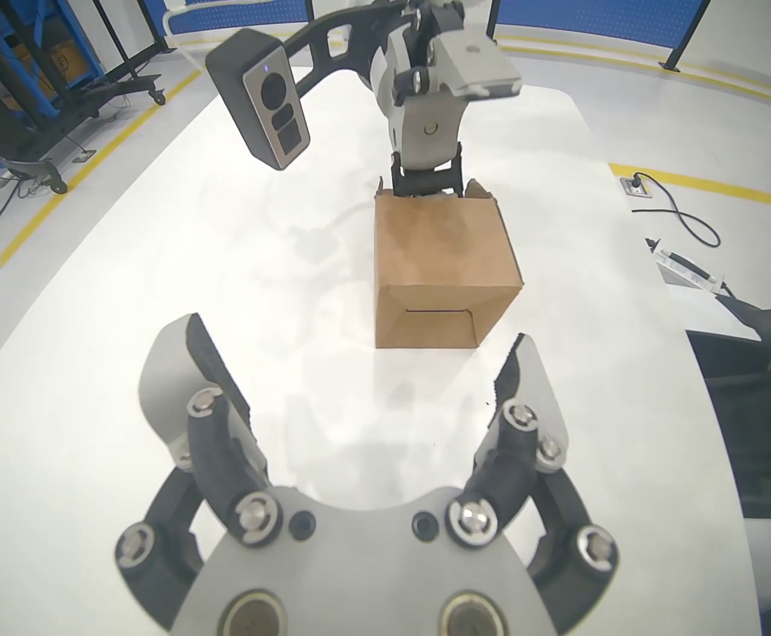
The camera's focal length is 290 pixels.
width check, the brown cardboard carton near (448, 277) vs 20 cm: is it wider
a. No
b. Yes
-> a
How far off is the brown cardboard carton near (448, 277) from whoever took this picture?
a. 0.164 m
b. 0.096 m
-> a
